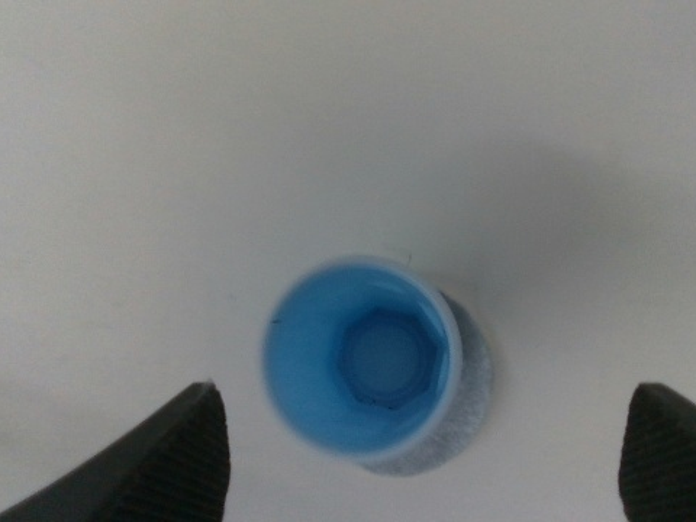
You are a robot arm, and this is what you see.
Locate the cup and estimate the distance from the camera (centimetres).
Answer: (364, 355), 29.8 centimeters
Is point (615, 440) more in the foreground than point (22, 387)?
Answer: Yep.
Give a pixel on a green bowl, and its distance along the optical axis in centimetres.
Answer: No green bowl in view.
